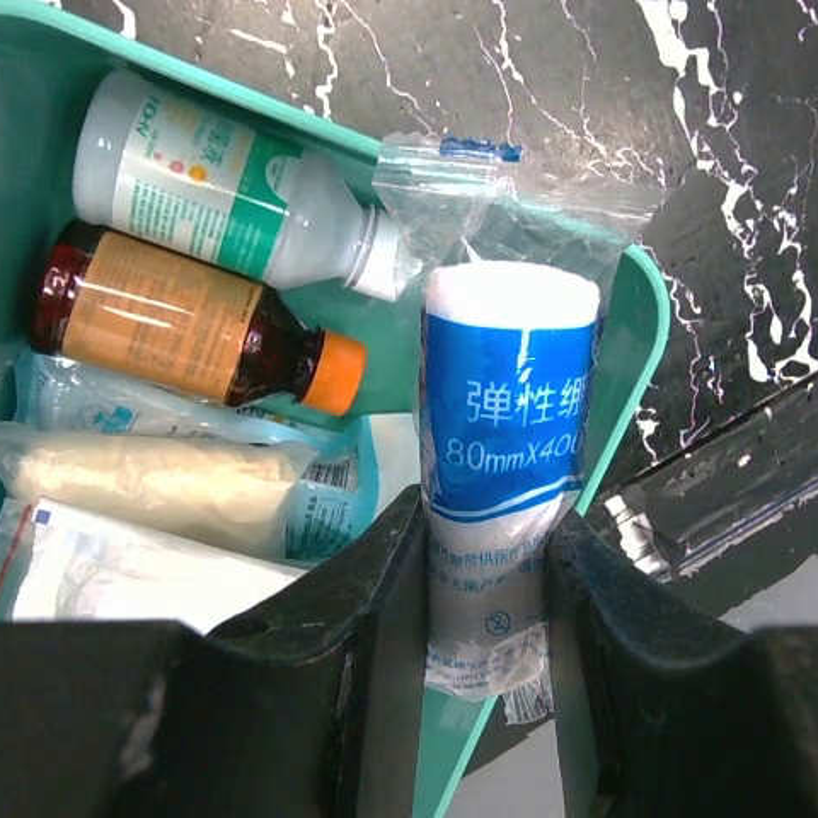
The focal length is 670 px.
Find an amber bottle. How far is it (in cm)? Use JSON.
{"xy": [126, 305], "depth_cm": 19.7}
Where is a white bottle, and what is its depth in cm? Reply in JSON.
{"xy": [172, 174], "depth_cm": 18.4}
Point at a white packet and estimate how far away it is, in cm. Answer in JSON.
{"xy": [213, 493], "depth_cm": 20.7}
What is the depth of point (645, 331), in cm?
16.2
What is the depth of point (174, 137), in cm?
18.1
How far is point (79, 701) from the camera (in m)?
0.03
